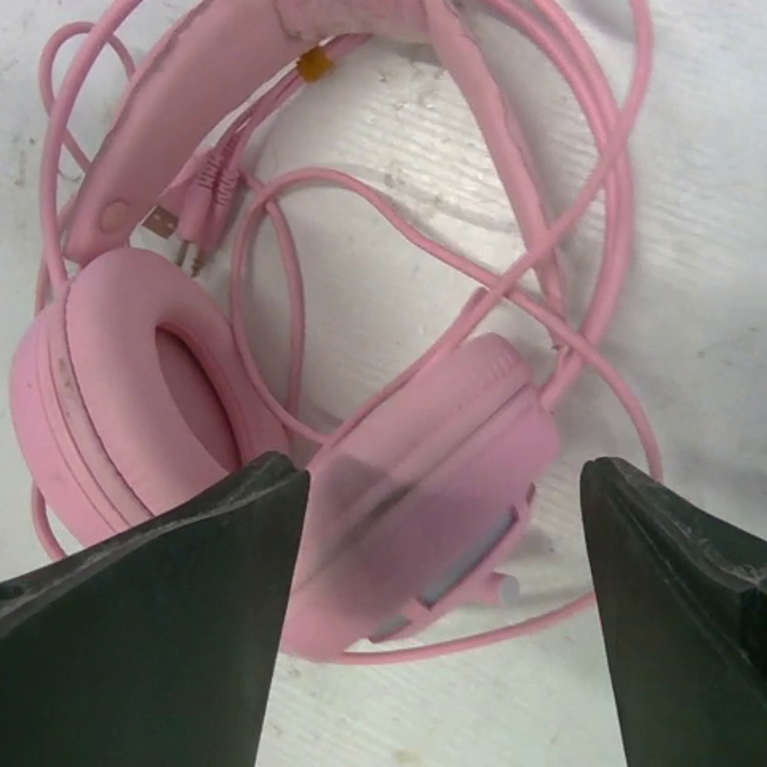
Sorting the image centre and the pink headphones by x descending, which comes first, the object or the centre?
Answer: The centre.
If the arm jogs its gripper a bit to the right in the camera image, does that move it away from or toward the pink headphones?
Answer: Away from.
